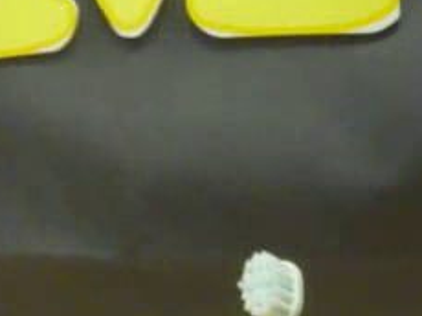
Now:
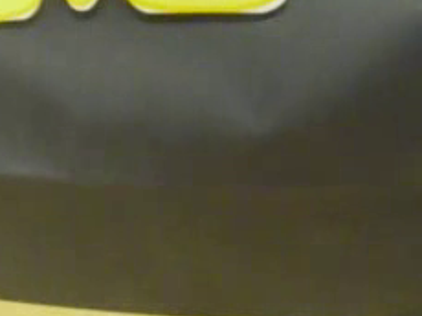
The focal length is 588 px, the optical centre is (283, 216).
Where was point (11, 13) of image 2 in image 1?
[38, 44]
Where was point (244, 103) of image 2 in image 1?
[353, 148]
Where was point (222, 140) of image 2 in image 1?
[325, 197]
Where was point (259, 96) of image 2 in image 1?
[372, 138]
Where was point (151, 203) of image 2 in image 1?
[229, 282]
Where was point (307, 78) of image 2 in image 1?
out of view
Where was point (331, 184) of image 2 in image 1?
out of view
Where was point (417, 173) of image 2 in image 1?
out of view
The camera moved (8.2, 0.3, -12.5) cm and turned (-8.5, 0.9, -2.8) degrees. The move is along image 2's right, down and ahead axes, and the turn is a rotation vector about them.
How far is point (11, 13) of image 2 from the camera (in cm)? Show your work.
Same point in image 1: (38, 44)
Lens distortion: too large to triangulate
Estimated depth ~ 50.7 cm
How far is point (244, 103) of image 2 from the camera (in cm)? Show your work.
Same point in image 1: (353, 148)
Lens distortion: too large to triangulate
Estimated depth ~ 52.3 cm
